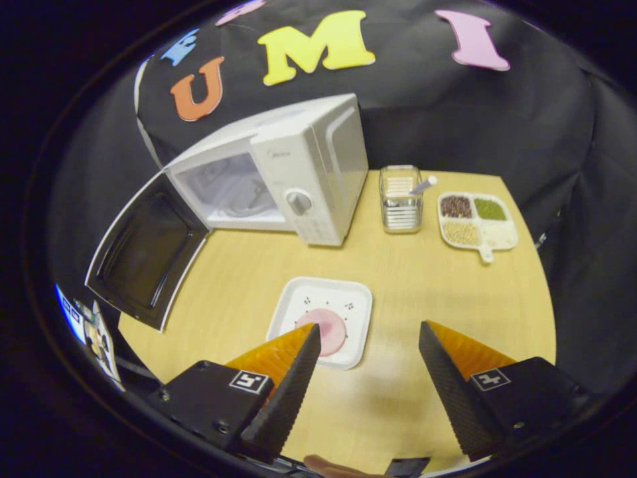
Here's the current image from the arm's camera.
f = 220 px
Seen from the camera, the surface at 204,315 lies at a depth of 36.2 centimeters.
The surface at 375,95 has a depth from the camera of 43.4 centimeters.
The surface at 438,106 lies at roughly 39.7 centimeters from the camera.
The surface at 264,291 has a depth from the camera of 36.5 centimeters.
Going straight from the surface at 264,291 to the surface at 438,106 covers 65.1 centimeters.
